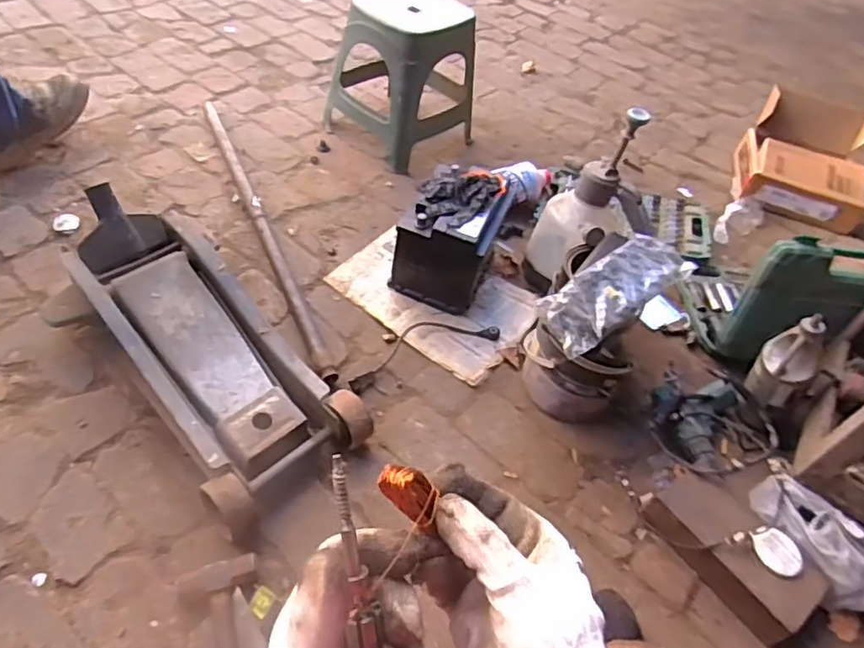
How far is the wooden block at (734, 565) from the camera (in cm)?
90.8
